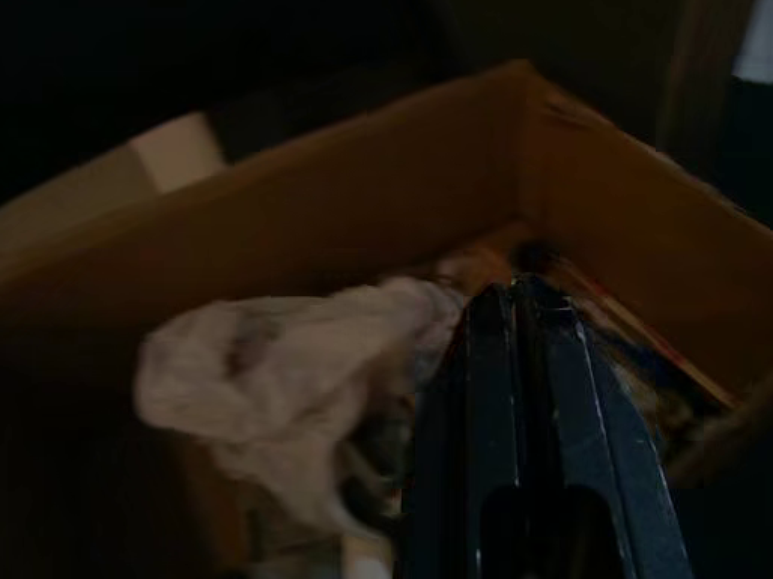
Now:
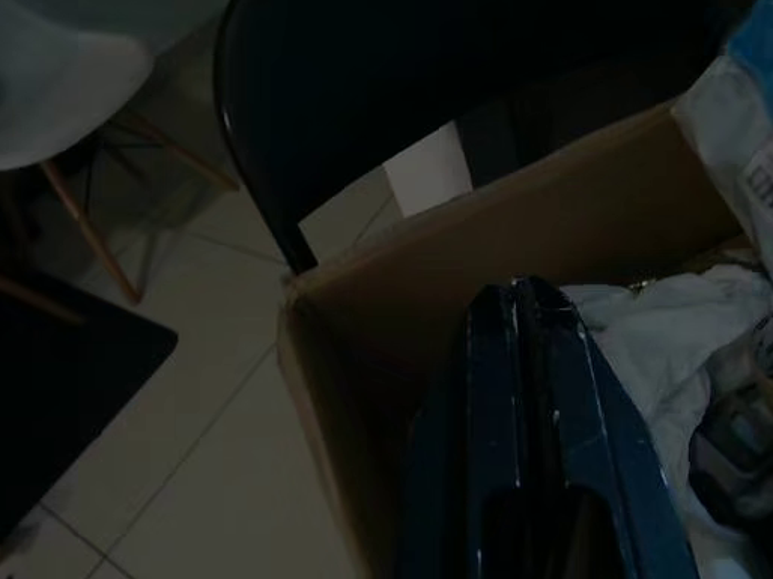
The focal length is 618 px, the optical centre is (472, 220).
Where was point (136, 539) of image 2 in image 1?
out of view
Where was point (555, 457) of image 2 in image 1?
on the gripper
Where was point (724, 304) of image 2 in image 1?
[376, 319]
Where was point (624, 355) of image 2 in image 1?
[274, 368]
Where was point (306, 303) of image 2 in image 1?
out of view
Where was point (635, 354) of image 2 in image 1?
[284, 366]
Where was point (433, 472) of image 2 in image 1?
on the gripper
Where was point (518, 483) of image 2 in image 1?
on the gripper
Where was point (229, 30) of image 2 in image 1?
out of view
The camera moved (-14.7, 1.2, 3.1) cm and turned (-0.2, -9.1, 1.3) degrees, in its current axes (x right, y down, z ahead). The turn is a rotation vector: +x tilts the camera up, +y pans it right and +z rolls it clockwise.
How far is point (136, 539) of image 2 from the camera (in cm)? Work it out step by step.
In image 1: out of view, so can't triangulate
Depth ≈ 87.9 cm
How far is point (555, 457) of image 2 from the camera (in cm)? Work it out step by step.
In image 1: it moves with the camera, so can't triangulate
Depth ≈ 6.9 cm
